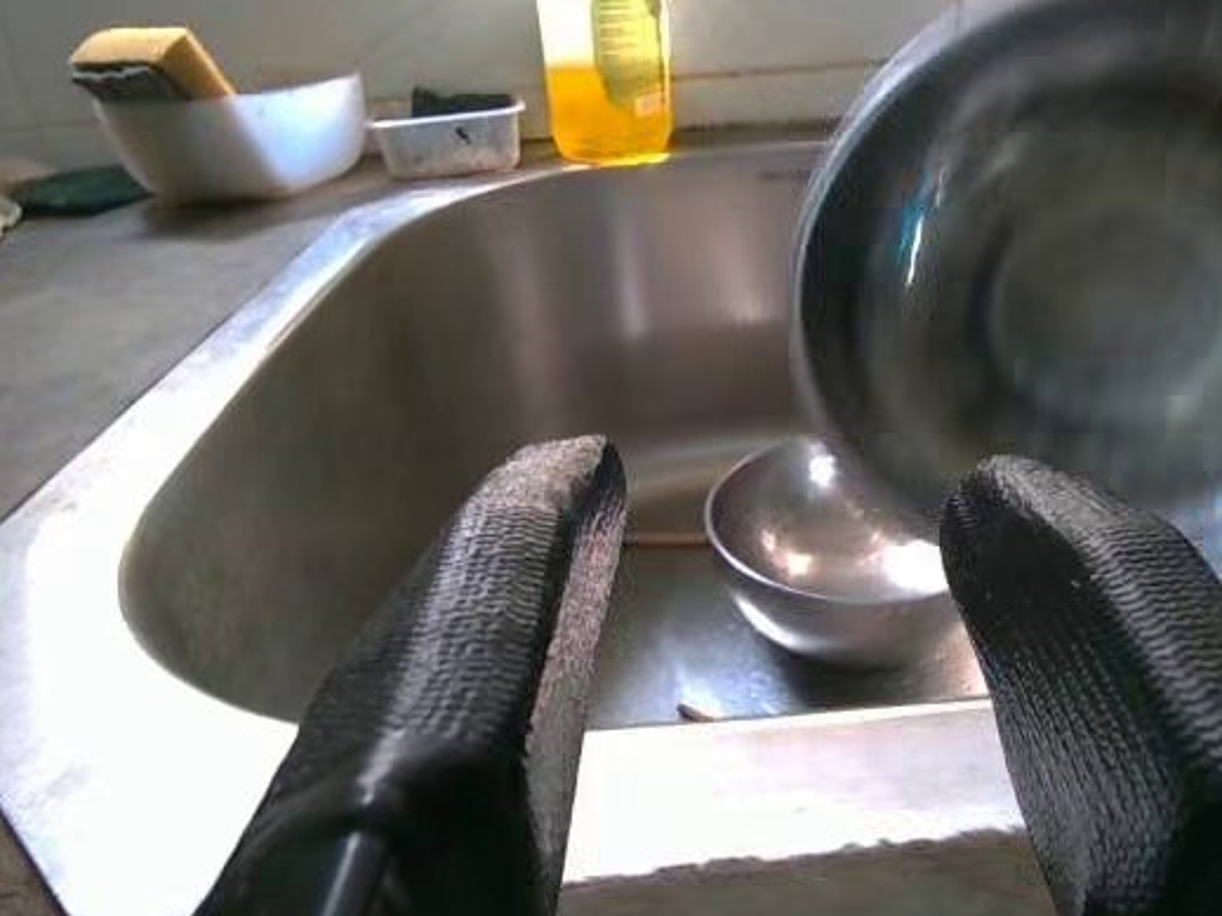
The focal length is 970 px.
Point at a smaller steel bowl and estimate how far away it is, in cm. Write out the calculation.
Location: (829, 563)
Edge pixels: (718, 485), (934, 645)
Span in pixels = √((934 − 718)² + (645 − 485)²) = 269 px
Actual span ≈ 12.9 cm
Depth = focal length × actual span / span in pixels = 970 × 12.9 / 269 = 46.5 cm
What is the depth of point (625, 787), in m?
0.133
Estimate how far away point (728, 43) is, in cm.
59.4
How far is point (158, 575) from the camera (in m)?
0.211
